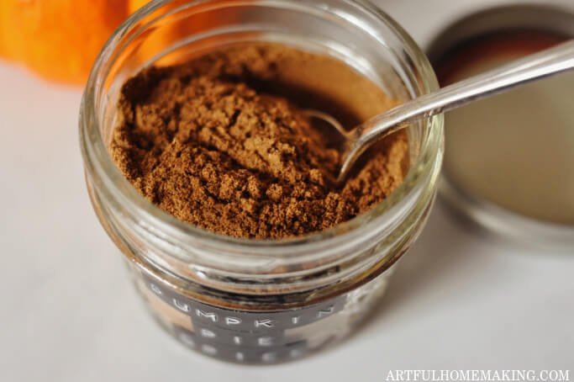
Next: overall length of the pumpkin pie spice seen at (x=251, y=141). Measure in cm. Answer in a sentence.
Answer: The length of the pumpkin pie spice seen at (x=251, y=141) is about 5.5 cm.
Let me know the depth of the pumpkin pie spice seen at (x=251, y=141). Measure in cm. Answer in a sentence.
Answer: In camera coordinates, the pumpkin pie spice seen at (x=251, y=141) has a depth of 17.4 cm.
